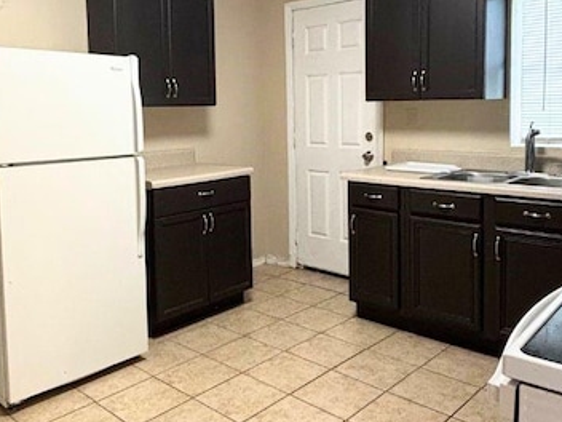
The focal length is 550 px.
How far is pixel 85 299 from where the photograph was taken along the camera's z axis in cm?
273

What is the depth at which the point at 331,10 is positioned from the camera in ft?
13.3

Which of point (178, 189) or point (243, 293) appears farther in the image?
point (243, 293)

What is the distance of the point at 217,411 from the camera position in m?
2.55

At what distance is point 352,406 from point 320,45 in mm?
2682

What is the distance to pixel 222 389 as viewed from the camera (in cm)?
274

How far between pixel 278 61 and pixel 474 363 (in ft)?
8.83

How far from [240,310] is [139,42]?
1.87 m

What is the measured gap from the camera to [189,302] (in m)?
3.45

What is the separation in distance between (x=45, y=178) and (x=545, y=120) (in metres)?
2.81

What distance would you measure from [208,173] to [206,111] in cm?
87

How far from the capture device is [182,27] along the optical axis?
3.53 metres

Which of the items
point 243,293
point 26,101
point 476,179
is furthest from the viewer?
point 243,293

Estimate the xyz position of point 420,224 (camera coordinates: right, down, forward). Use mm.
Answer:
(790, 67, 3147)

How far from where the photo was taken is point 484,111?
3.43 m

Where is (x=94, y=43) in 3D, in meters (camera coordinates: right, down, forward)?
(-1.18, -1.06, 3.32)

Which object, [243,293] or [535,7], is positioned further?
[243,293]

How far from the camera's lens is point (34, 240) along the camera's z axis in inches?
98.1

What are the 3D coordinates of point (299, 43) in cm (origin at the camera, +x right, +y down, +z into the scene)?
(15, -135, 428)

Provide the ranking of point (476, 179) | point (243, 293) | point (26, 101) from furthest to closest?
point (243, 293)
point (476, 179)
point (26, 101)

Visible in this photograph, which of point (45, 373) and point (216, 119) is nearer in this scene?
point (45, 373)

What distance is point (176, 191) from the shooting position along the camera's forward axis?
3.29 meters

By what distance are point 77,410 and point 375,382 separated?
4.62 feet
